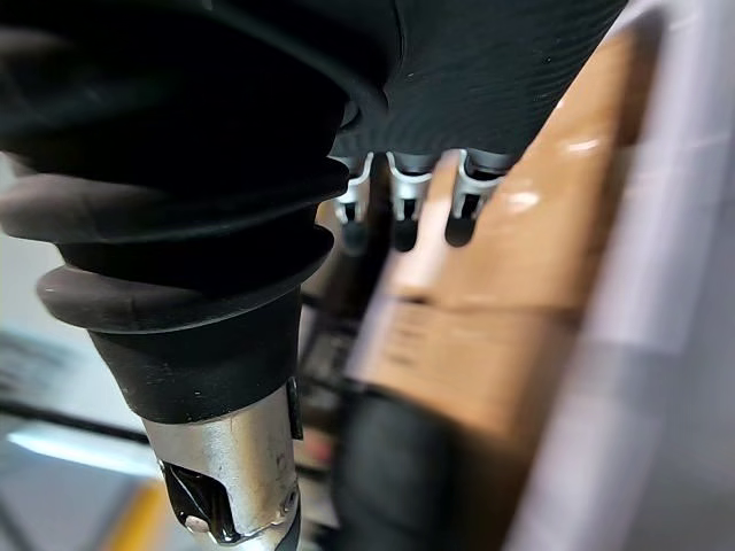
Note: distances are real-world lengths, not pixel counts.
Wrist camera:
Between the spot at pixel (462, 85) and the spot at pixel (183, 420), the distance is 8.2 cm.
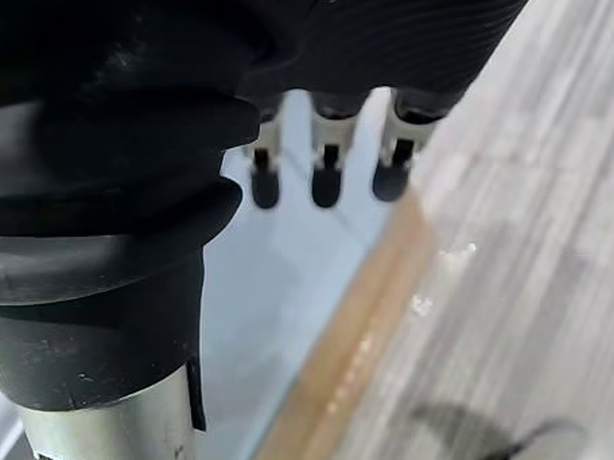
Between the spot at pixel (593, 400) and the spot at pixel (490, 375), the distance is 10.4 cm.
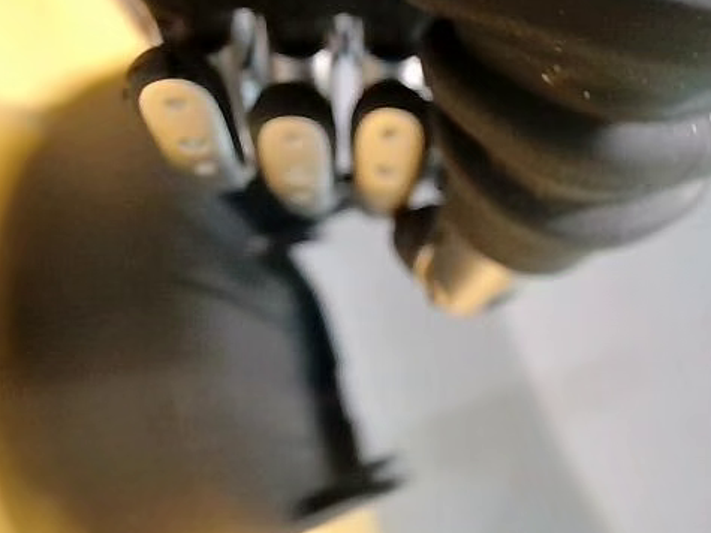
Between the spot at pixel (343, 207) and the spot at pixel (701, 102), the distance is 7.9 cm.
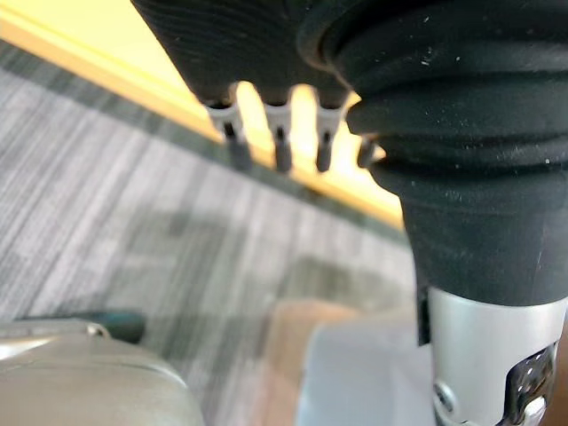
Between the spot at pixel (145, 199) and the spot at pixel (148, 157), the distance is 9.2 cm.
